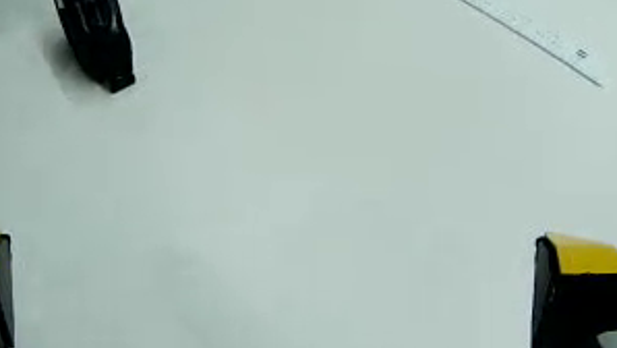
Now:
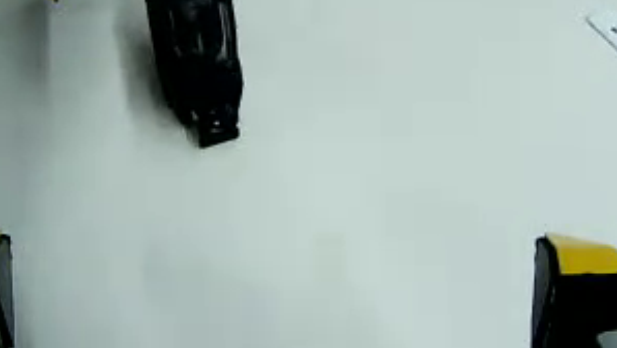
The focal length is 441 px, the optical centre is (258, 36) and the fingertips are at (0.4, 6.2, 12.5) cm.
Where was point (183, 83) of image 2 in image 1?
[95, 54]
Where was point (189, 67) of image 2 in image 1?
[95, 38]
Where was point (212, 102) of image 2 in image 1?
[114, 61]
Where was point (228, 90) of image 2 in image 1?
[124, 52]
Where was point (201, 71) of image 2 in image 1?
[104, 39]
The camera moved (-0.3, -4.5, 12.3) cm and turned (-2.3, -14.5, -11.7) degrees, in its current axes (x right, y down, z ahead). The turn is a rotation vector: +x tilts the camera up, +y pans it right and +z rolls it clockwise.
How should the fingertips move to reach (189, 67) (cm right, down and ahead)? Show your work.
Same point in image 1: (95, 38)
Lens distortion: small
With the camera's turn undone = (95, 38) rotated by (2.3, 14.5, 11.7) degrees = (217, 0)
Disparity in y = 0 - 67 = -67 px
Pixels from centre = 0 - 36 = -36 px
Depth = (focal length × move down - pixels from centre × move ahead) / disparity = (441 × (-4.5) - (-36) × 12.3) / (-67) = (-1984.5 - (-442.8)) / (-67) = -1541.7 / (-67) = 23.0 cm
Right of the camera = (x - centre x) × depth / focal length = (189 - 258) × 23.0 / 441 = -3.6 cm
Down from the camera = (y - centre y) × depth / focal length = (67 - 36) × 23.0 / 441 = 1.6 cm
From the fingertips = (right, down, depth) - fingertips = (-3.6, 1.6, 23.0) - (0.4, 6.2, 12.5) = (-4.0, -4.6, 10.5) cm
Is that point where the fingertips would close? no
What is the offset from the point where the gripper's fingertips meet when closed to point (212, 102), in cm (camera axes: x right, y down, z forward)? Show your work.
Same point in image 1: (114, 61)
Lens distortion: small
With the camera's turn undone = (114, 61) rotated by (2.3, 14.5, 11.7) degrees = (230, 25)
Disparity in y = 25 - 102 = -77 px
Pixels from centre = 25 - 36 = -11 px
Depth = (focal length × move down - pixels from centre × move ahead) / disparity = (441 × (-4.5) - (-11) × 12.3) / (-77) = (-1984.5 - (-135.3)) / (-77) = -1849.2 / (-77) = 24.0 cm
Right of the camera = (x - centre x) × depth / focal length = (212 - 258) × 24.0 / 441 = -2.5 cm
Down from the camera = (y - centre y) × depth / focal length = (102 - 36) × 24.0 / 441 = 3.6 cm
From the fingertips = (right, down, depth) - fingertips = (-2.5, 3.6, 24.0) - (0.4, 6.2, 12.5) = (-2.9, -2.6, 11.5) cm
Is that point where the fingertips would close? no
